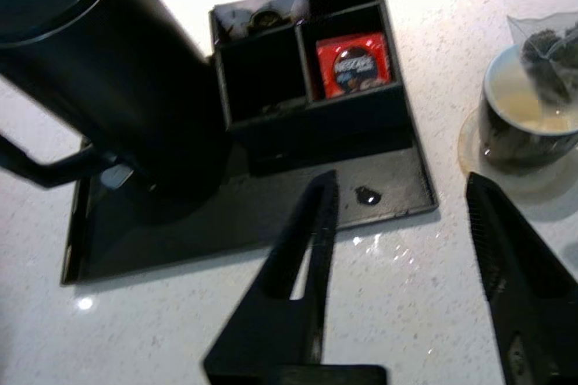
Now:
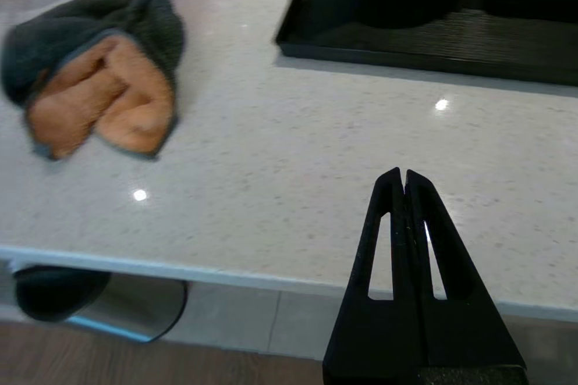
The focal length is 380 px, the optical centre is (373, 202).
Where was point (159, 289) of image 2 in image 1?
out of view
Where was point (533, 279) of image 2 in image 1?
out of view
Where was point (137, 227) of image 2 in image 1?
out of view
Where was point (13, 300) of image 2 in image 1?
out of view
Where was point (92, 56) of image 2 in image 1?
out of view
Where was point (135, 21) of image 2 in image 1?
out of view
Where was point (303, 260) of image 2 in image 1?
out of view
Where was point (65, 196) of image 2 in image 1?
out of view
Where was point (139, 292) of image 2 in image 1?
out of view
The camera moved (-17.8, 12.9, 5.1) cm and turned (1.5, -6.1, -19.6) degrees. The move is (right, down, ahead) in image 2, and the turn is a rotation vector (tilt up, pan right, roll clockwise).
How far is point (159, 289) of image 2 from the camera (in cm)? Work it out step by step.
Same point in image 1: out of view, so can't triangulate
Depth ≈ 99.4 cm
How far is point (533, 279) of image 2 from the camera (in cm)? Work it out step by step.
Same point in image 1: out of view, so can't triangulate
Depth ≈ 24.9 cm
